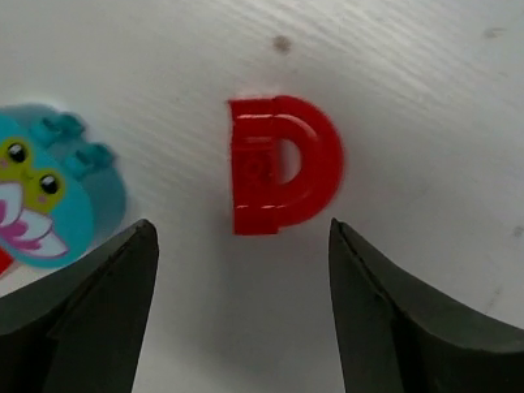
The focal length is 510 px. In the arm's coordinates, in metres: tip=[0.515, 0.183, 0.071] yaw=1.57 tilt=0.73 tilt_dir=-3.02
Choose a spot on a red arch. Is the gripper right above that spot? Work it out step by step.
Red arch: at (283, 164)
Where the gripper would land: (256, 206)
Offset right in the picture ≈ 0.009 m
Offset up in the picture ≈ 0.014 m
Picture right, in the arm's axes = (cos(yaw), sin(yaw)) = (cos(1.57), sin(1.57)) = (0.001, 1.000)
Picture up, in the arm's axes = (-sin(yaw), cos(yaw)) = (-1.000, 0.001)
Move = offset right · picture right + offset up · picture up = 0.009 · (0.001, 1.000) + 0.014 · (-1.000, 0.001) = (-0.014, 0.009) m
New position = tip + move = (0.515, 0.183) + (-0.014, 0.009) = (0.501, 0.192) m
Length of the move = √((-0.014)² + 0.009²) = 0.017 m
Lined up (within 0.02 m)? 0.017 < 0.02, so yes
